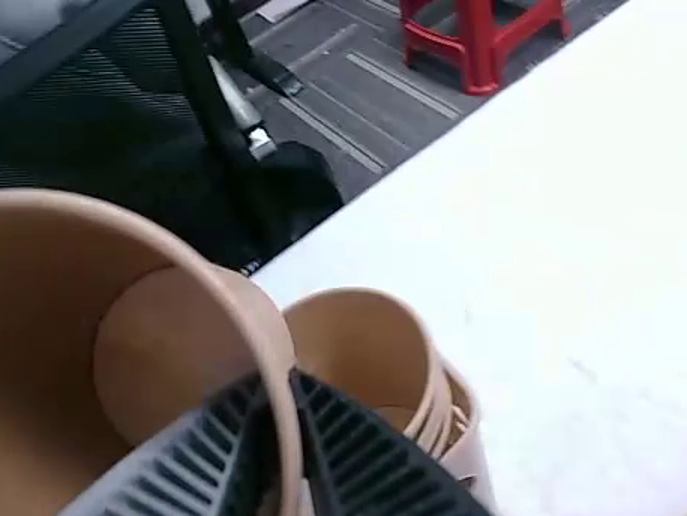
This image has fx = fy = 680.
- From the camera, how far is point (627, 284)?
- 41 centimeters.
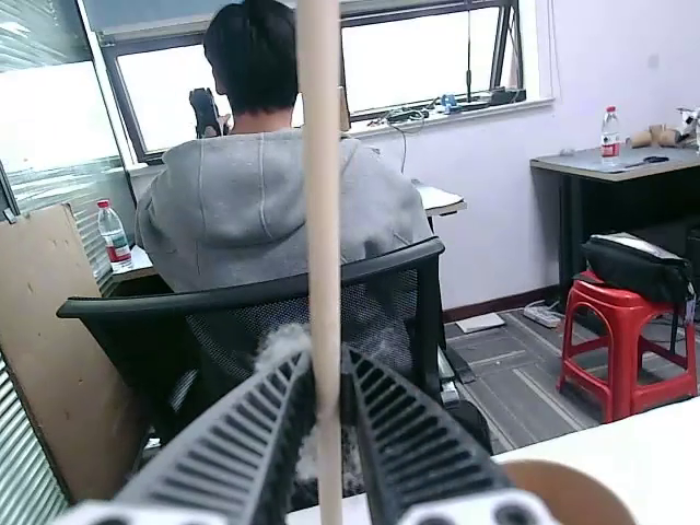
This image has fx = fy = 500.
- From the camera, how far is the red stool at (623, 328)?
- 129 centimeters.
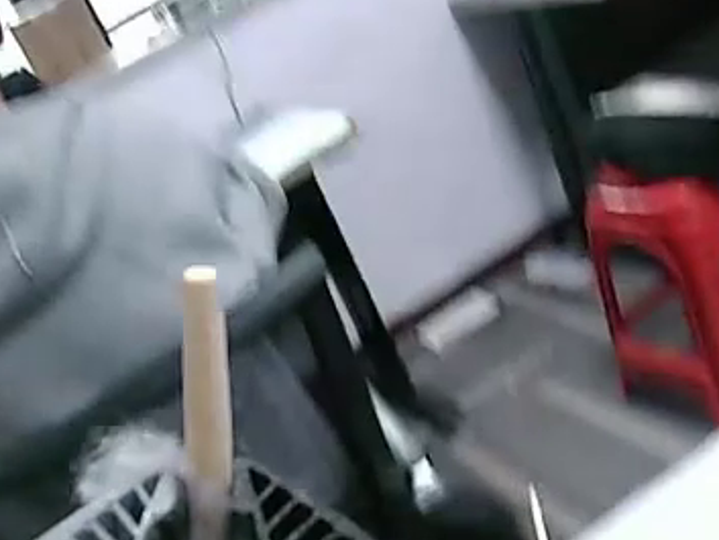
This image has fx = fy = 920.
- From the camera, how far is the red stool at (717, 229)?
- 144 centimeters.
